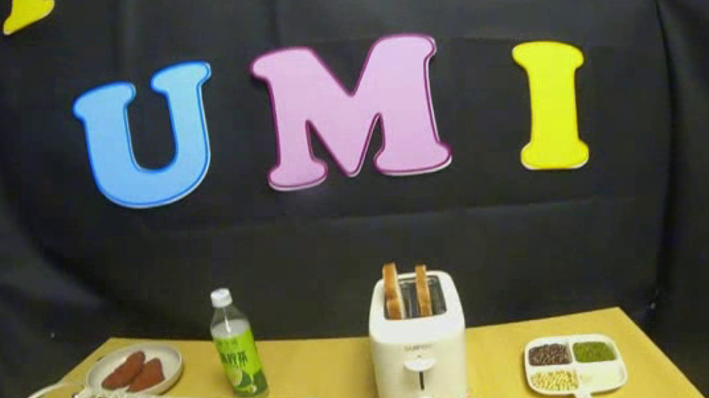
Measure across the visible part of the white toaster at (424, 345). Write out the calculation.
True size: about 11.3 cm
Edge pixels: (372, 351), (464, 341)
Size in pixels = sqrt((464 - 372)^2 + (351 - 341)^2) = 93 px
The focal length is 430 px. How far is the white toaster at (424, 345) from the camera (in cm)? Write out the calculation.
Distance = focal length * true size / size in pixels = 430 * 11.3 / 93 = 52.2 cm
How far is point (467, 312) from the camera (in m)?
0.886
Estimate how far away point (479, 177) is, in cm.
80.7
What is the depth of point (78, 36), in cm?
72.1
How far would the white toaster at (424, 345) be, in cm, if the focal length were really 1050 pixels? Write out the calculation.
Distance = focal length * true size / size in pixels = 1050 * 11.3 / 93 = 127.6 cm
